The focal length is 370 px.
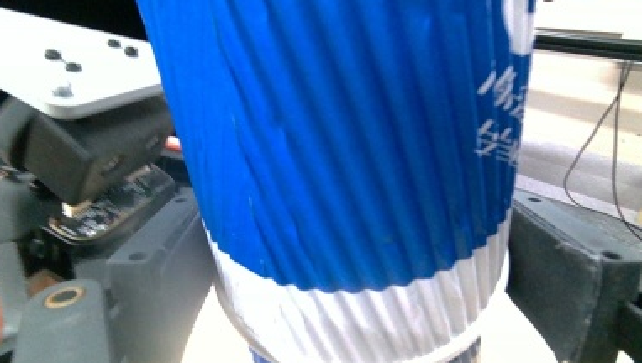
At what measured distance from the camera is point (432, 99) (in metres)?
0.050

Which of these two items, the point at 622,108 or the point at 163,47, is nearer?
the point at 163,47

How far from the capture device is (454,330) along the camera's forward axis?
6.9 centimetres

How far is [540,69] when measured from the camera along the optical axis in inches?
52.62

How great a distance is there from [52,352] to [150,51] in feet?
0.349

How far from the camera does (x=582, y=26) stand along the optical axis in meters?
1.150

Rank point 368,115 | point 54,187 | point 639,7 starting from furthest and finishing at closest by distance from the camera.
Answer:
1. point 639,7
2. point 54,187
3. point 368,115

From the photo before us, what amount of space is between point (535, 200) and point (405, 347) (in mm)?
50

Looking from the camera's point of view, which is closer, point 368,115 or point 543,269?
point 368,115

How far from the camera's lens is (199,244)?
7.7cm

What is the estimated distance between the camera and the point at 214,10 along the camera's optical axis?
0.045 m

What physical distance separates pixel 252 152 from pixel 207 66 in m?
0.013

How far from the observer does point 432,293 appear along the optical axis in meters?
0.064

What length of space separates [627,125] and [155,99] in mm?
1592

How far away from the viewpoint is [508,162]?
61mm

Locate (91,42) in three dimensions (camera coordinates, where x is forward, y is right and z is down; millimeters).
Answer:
(117, -74, -45)

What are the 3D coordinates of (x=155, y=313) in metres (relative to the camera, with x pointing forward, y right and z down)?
(0.064, -0.030, 0.024)
